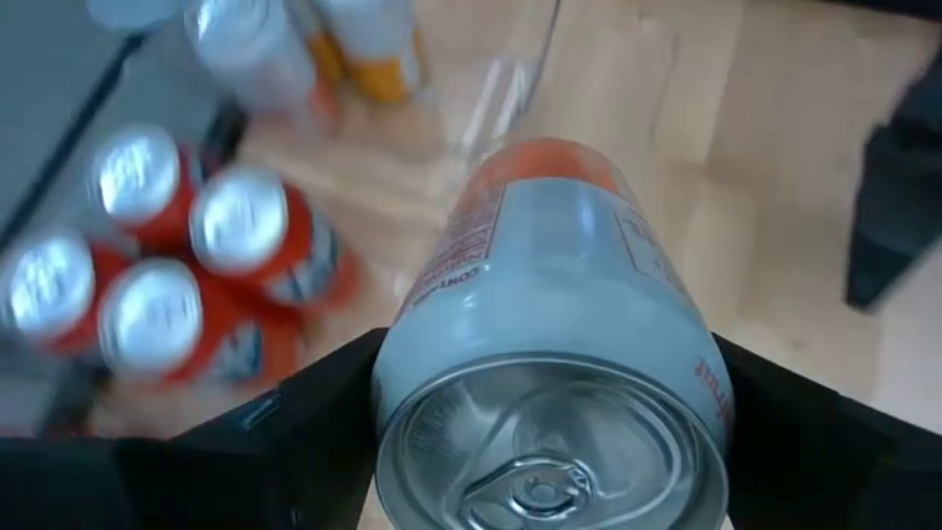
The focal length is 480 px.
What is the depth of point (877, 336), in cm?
33.2
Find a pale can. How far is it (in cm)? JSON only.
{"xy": [552, 339], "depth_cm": 7.5}
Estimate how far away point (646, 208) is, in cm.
37.4
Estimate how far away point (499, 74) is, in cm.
42.4
